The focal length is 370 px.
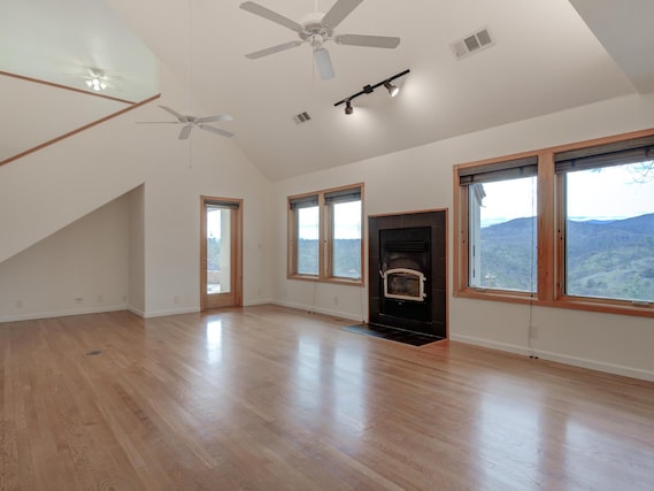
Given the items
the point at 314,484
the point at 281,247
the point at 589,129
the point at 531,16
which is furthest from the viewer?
the point at 281,247

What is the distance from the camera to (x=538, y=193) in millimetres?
4333

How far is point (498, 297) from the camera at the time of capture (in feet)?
15.3

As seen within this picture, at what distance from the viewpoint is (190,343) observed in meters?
4.77

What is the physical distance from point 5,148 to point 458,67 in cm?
691

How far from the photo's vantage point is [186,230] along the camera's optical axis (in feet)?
22.7

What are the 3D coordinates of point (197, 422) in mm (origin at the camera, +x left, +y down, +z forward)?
(943, 1281, 2618)

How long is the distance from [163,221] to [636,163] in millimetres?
6718

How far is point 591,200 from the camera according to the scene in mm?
4088

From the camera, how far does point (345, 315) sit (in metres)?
6.66

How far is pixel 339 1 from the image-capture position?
229 centimetres

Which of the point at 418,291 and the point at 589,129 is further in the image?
the point at 418,291

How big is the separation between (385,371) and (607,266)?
2.59 metres

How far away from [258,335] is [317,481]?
341cm

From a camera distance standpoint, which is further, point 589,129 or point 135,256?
point 135,256

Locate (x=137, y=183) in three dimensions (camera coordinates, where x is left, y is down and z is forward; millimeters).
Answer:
(3320, -1083, 6276)

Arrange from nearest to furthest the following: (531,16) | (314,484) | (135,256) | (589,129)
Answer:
1. (314,484)
2. (531,16)
3. (589,129)
4. (135,256)

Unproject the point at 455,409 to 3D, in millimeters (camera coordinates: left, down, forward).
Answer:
(-1000, 1284, 2908)

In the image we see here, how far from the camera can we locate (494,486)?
1.97m

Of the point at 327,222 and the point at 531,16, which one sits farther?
the point at 327,222

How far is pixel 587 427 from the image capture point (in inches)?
105

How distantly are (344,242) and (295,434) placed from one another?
4.69 m

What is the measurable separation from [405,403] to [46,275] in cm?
653
